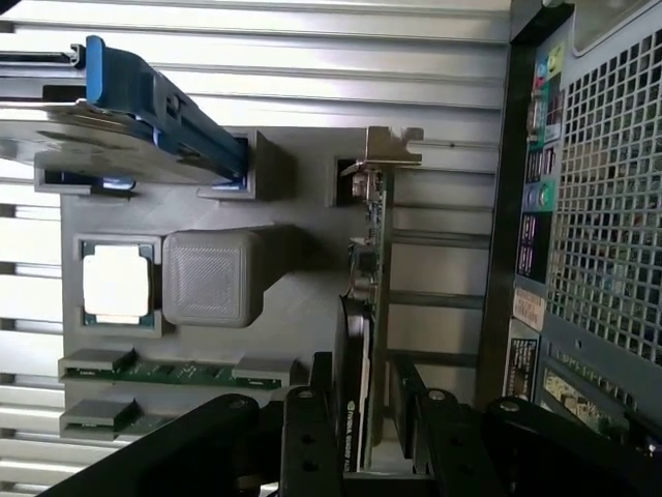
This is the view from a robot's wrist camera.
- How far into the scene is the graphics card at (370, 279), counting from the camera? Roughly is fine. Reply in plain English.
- The photo places the graphics card at (370, 279) at a depth of 19 cm.
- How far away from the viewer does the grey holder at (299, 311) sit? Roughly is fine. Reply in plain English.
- The grey holder at (299, 311) appears at a camera distance of 26 cm.
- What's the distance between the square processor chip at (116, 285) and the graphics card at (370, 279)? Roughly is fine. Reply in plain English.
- Taking depth into account, the square processor chip at (116, 285) and the graphics card at (370, 279) are 17 cm apart.
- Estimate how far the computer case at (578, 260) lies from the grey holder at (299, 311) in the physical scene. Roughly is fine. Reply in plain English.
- The distance separating the grey holder at (299, 311) and the computer case at (578, 260) is roughly 16 cm.
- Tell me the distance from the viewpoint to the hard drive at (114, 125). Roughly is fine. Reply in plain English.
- Along the camera's viewing axis, the hard drive at (114, 125) is 12 cm out.
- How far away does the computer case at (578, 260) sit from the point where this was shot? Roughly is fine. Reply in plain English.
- The camera's distance to the computer case at (578, 260) comes out to 18 cm.
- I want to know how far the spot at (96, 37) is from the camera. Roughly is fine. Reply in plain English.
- From the lens, the spot at (96, 37) is about 10 cm away.
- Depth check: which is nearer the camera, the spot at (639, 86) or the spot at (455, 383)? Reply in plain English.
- Comparing how far the spot at (639, 86) and the spot at (455, 383) are from the camera, the nearer is the spot at (639, 86).
